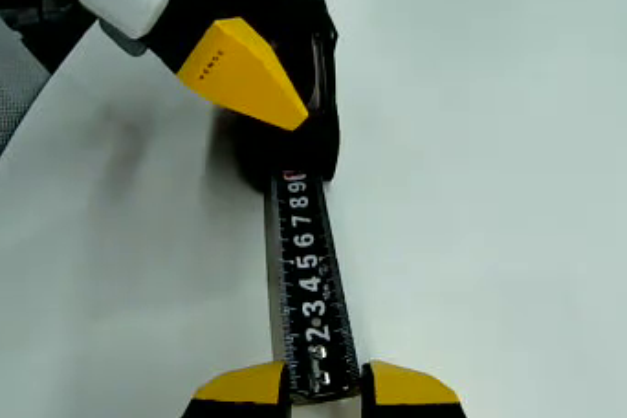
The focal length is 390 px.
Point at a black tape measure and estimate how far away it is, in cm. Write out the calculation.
Pixel: (305, 264)
Endpoints: (274, 292), (339, 279)
Apparent span = √((339 − 274)² + (292 − 279)²) = 66 px
True span ≈ 2.3 cm
Distance from the camera = focal length × true span ÷ apparent span = 390 × 2.3 ÷ 66 = 13.6 cm
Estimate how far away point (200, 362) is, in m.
0.132
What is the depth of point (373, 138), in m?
0.215
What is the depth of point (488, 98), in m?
0.242
